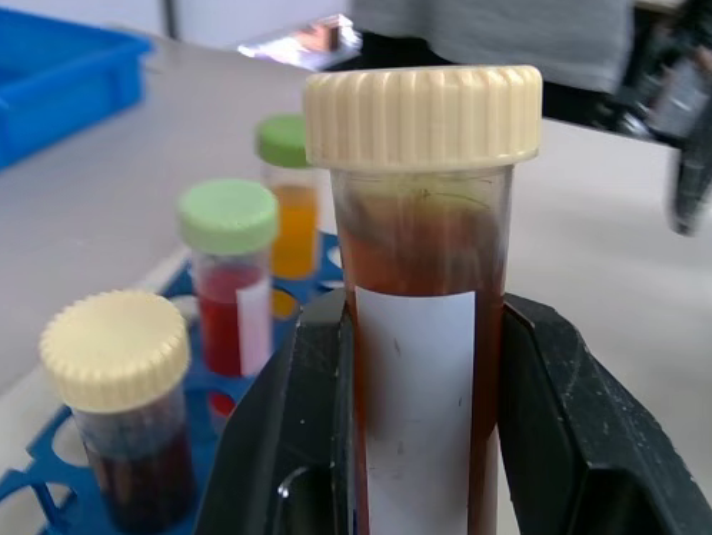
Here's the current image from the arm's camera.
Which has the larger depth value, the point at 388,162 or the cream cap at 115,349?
The cream cap at 115,349.
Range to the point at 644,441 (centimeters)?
5.9 centimeters.
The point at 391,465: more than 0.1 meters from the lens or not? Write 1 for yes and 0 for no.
0
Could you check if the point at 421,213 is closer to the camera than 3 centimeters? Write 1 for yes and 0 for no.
0
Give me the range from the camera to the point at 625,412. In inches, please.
2.5 inches.
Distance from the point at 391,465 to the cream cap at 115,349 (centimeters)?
8.0 centimeters.
